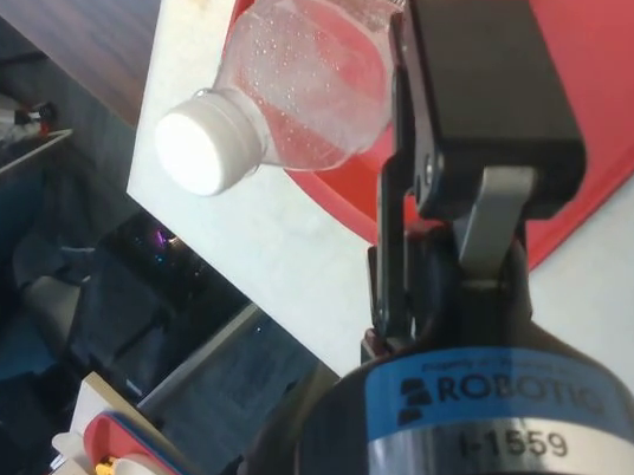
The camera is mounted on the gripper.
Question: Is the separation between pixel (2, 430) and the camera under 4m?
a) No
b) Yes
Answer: b

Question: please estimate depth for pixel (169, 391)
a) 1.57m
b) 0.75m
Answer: a

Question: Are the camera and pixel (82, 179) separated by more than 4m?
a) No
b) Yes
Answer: a

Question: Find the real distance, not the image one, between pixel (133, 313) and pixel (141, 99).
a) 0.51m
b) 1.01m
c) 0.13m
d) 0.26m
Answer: b

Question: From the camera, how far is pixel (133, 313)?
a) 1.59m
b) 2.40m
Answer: a

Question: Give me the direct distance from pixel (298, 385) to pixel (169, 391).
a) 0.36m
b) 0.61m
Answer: a

